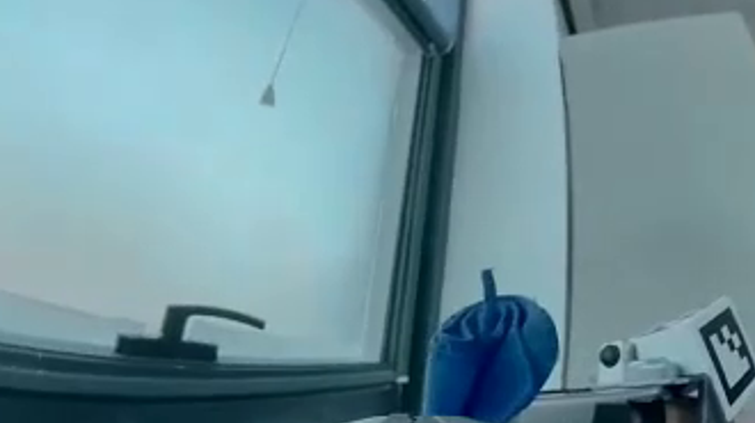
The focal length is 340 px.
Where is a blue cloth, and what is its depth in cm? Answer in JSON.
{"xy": [493, 353], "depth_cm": 14.9}
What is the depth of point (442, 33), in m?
0.753
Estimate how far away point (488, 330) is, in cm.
15.6
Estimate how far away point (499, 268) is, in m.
0.652
